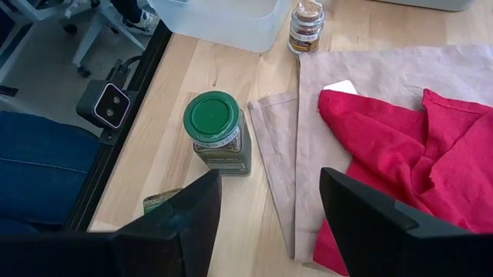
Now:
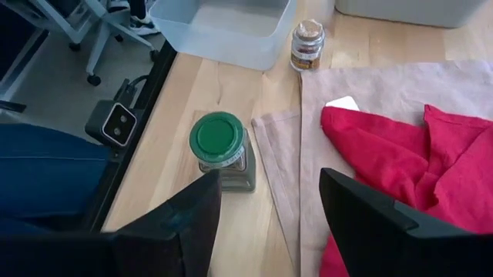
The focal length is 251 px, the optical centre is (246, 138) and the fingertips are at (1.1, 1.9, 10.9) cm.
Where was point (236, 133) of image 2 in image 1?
[232, 113]
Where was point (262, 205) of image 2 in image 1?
[257, 188]
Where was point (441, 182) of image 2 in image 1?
[437, 167]
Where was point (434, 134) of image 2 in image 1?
[432, 119]
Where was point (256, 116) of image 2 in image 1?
[253, 99]
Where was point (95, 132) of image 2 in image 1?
[87, 114]
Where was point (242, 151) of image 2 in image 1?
[237, 132]
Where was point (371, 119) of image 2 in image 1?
[369, 103]
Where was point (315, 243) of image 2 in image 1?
[310, 226]
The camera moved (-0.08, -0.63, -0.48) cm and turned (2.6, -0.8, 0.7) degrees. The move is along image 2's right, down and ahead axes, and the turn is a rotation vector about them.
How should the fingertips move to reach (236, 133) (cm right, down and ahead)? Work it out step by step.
In image 1: (232, 113)
Lens distortion: small
With the camera's turn undone = (232, 113) rotated by (-2.6, 0.8, -0.7) degrees = (235, 125)
Parallax in y = 125 - 133 = -8 px, too small to triangulate
Estimated depth ~ 19.8 cm
Right of the camera = (x - centre x) * depth / focal length = (236 - 246) * 19.8 / 251 = -0.8 cm
Down from the camera = (y - centre y) * depth / focal length = (133 - 138) * 19.8 / 251 = -0.4 cm
Offset = (right, down, depth) - fingertips = (-0.8, -0.4, 19.8) - (1.1, 1.9, 10.9) = (-1.9, -2.3, 8.9) cm
Between the fingers? no
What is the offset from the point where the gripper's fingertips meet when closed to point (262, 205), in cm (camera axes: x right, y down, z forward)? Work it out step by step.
In image 1: (257, 188)
Lens distortion: small
With the camera's turn undone = (257, 188) rotated by (-2.6, 0.8, -0.7) degrees = (261, 200)
Parallax in y = 200 - 205 = -5 px, too small to triangulate
Estimated depth ~ 27.6 cm
Right of the camera = (x - centre x) * depth / focal length = (262 - 246) * 27.6 / 251 = 1.8 cm
Down from the camera = (y - centre y) * depth / focal length = (205 - 138) * 27.6 / 251 = 7.4 cm
Offset = (right, down, depth) - fingertips = (1.8, 7.4, 27.6) - (1.1, 1.9, 10.9) = (0.7, 5.5, 16.7) cm
Between the fingers? no
